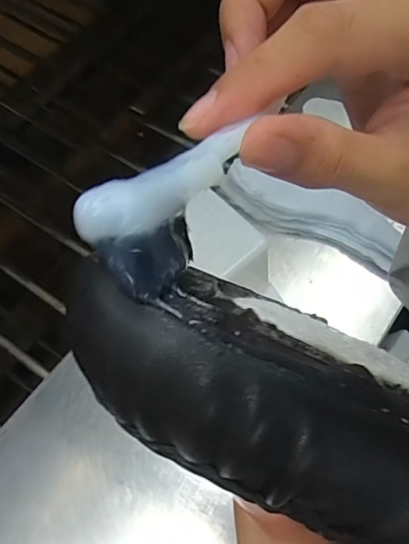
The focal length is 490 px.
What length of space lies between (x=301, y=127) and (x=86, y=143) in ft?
4.001

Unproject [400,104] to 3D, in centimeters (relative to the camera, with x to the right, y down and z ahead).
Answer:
(6.4, -5.3, 15.2)

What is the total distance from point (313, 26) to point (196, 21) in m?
0.976

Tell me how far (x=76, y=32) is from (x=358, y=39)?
1.055 m

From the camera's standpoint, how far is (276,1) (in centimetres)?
15.0

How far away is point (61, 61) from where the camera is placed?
1.148 m

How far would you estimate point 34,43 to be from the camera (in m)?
1.115

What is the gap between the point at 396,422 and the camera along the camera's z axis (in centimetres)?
10.8

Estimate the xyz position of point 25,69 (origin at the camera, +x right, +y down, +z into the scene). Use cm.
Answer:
(-39.0, -45.3, 117.8)

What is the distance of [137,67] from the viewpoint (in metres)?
1.073

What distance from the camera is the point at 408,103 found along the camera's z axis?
151 millimetres

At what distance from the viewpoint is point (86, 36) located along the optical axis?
3.458ft

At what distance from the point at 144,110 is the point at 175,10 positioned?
267 mm

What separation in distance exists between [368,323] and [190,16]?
2.595 feet

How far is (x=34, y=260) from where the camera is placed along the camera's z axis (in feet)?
3.293

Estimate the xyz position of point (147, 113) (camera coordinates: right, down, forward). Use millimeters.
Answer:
(-126, -379, 1217)

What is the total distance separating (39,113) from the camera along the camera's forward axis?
4.159ft
